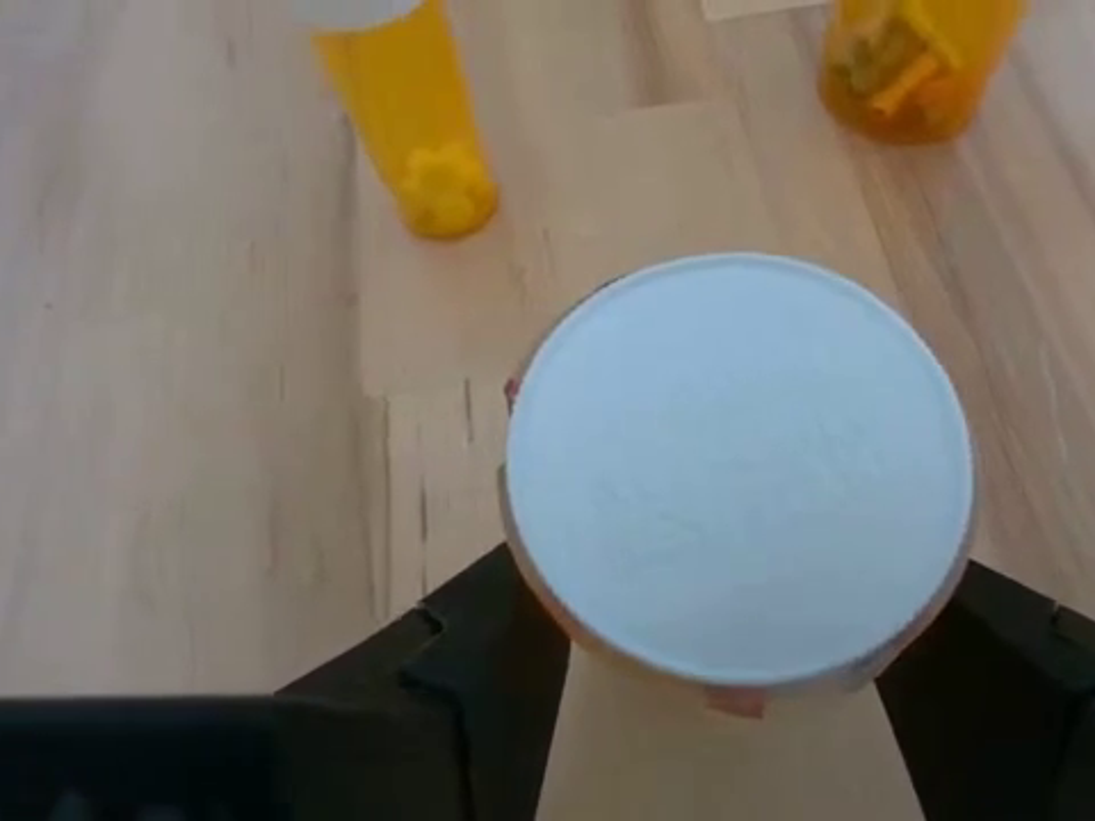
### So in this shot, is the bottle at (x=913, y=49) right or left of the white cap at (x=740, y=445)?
right

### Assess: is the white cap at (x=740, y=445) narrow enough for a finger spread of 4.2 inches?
Yep

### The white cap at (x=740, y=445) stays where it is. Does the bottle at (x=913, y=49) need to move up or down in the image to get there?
down

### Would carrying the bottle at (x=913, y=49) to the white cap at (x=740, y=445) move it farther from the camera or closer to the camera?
closer

